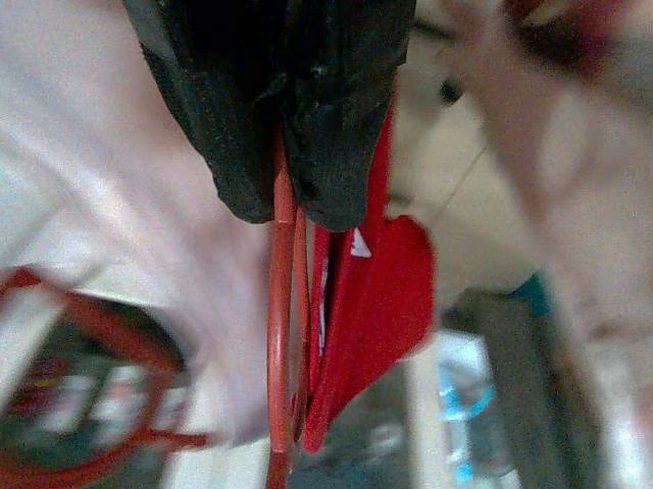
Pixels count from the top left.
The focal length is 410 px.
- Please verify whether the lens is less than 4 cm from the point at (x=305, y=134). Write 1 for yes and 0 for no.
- 0
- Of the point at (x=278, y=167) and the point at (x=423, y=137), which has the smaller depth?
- the point at (x=278, y=167)
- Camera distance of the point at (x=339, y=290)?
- 14.7 cm
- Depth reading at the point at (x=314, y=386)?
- 14.0 cm
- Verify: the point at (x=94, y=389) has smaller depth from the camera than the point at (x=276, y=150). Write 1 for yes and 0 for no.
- 0
